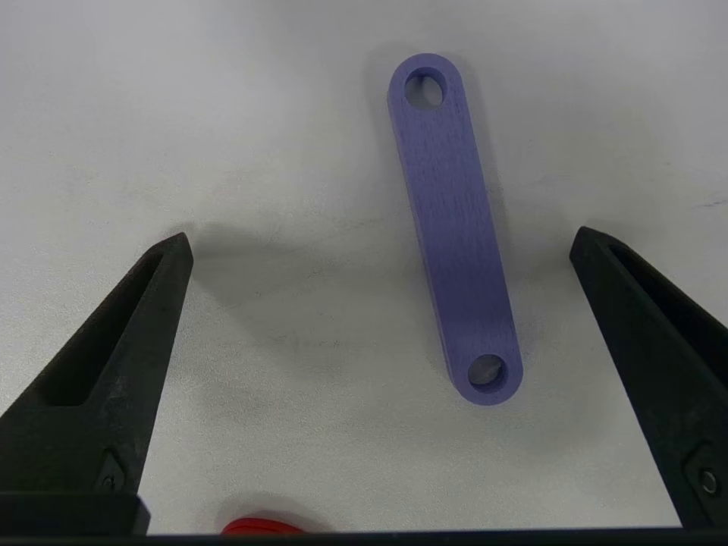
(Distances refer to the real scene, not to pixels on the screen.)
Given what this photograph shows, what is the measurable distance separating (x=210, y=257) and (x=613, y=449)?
119 mm

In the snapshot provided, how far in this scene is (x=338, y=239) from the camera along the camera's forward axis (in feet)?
0.418

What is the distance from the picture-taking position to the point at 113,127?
0.125 meters

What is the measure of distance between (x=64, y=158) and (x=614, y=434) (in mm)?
163

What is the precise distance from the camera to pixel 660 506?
0.440 feet

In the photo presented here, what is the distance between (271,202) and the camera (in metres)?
0.127

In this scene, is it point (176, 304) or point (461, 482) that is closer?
point (176, 304)

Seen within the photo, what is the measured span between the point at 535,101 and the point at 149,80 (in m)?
0.100

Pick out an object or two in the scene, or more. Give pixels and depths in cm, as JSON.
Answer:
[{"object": "white desk", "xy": [17, 114], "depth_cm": 12.4}]

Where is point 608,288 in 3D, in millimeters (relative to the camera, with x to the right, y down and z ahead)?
(51, 3, 104)

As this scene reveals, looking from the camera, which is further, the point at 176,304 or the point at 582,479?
the point at 582,479

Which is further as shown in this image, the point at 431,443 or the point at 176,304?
the point at 431,443

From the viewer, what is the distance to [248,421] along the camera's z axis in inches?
5.16

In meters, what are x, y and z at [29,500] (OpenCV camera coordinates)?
(-0.040, 0.027, 0.056)

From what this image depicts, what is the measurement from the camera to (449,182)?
12.0 cm

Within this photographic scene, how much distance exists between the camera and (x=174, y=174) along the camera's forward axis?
126 millimetres

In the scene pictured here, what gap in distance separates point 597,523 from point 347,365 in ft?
0.263

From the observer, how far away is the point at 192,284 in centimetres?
12.8
